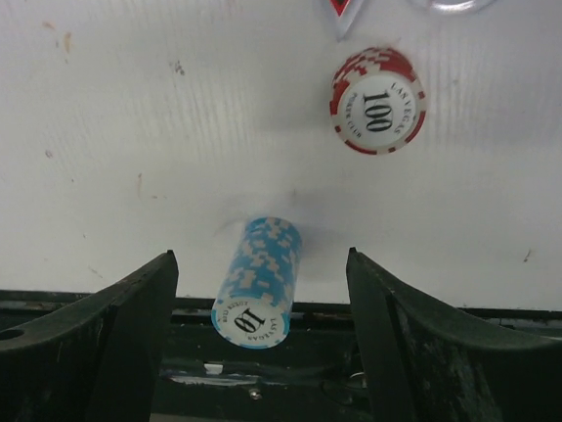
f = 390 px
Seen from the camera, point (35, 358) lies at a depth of 2.4 inches.
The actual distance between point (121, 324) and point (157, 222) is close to 6.5 inches.
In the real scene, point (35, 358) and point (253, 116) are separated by 6.5 inches, point to point.
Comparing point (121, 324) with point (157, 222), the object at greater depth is point (157, 222).
